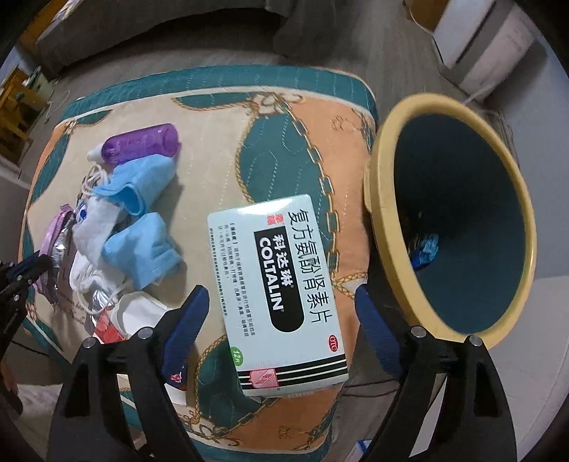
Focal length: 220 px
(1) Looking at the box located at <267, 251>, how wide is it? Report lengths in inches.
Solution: 3 inches
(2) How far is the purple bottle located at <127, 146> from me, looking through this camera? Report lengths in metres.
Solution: 0.15 metres
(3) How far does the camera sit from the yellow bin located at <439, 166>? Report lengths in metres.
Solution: 0.24 metres
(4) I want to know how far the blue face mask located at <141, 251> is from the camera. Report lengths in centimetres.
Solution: 13 centimetres
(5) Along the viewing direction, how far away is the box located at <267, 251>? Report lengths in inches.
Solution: 5 inches
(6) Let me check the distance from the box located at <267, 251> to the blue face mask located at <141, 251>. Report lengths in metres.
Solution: 0.09 metres
